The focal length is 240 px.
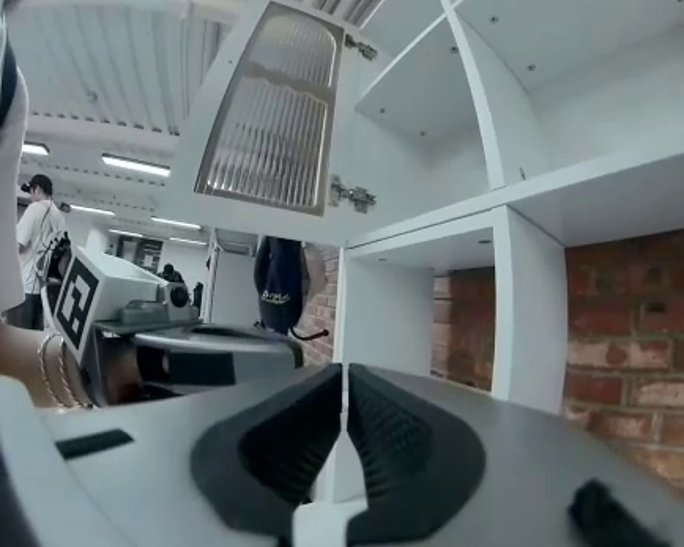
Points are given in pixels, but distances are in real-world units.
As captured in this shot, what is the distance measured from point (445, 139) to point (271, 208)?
1.500 ft

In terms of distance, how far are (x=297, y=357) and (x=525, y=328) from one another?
0.635ft

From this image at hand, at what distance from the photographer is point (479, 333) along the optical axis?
479 mm

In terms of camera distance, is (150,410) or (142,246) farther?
(142,246)

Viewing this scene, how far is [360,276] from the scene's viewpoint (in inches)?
16.59

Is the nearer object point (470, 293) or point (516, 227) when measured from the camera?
point (516, 227)

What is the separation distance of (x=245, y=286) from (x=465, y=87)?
7.789ft

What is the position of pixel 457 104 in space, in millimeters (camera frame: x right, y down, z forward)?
(247, -351, 399)

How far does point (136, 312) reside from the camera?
0.13 m

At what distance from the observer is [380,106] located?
0.44 metres

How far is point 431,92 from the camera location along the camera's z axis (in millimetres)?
378

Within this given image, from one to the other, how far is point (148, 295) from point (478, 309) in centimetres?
56.2

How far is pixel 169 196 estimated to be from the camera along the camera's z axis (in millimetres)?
294

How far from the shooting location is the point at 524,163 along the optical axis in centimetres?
21.2

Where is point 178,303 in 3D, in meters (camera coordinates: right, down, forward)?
(-0.137, 0.028, 0.179)

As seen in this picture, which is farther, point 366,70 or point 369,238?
point 366,70

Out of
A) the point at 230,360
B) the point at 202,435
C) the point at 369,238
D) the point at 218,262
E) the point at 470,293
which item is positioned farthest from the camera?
the point at 218,262

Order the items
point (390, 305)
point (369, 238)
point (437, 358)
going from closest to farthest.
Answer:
point (369, 238), point (390, 305), point (437, 358)

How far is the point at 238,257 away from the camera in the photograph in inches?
91.32

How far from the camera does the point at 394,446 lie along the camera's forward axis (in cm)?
7.5

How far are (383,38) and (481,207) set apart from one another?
67.6 cm

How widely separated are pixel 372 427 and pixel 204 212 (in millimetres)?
350

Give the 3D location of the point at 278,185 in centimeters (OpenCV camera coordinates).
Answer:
(-10.8, -14.6, 37.3)
